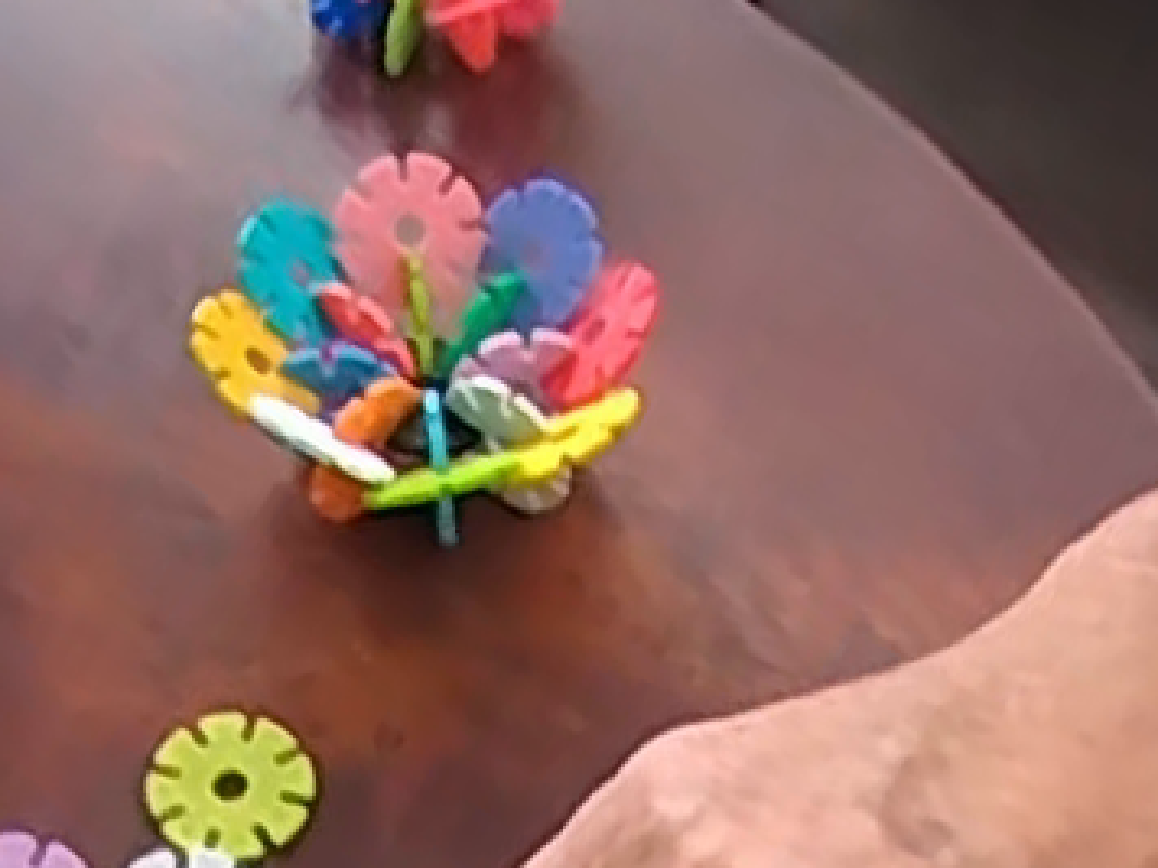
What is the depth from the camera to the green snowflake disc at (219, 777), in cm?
40.4
